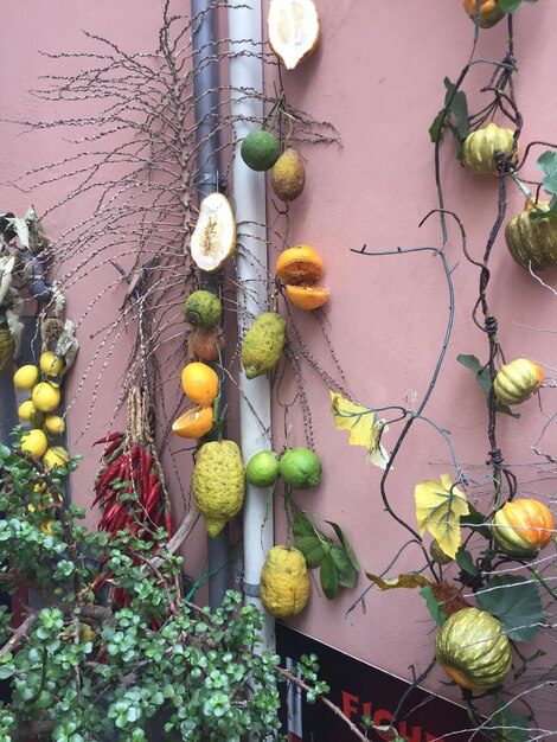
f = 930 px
### Which of the small squash at [473, 650] and the yellow lemon at [285, 582] is at the front, depth-wise?
The small squash.

### check: width of the halved lemon at [213, 234] < 0.048 m?
Nope.

### The yellow lemon at [285, 582] less wide than 0.036 m?
Nope.

### The orange fruit at [299, 266] less wide than 0.04 m?
Nope.

### Looking at the picture, what's the actual width of the small squash at [473, 650] (metres)? No need to be exact.
0.1 m.

### Along whichever side is longest, how long is the string of red chili peppers at [132, 486] (metres)? No need to be exact.
0.4 m.

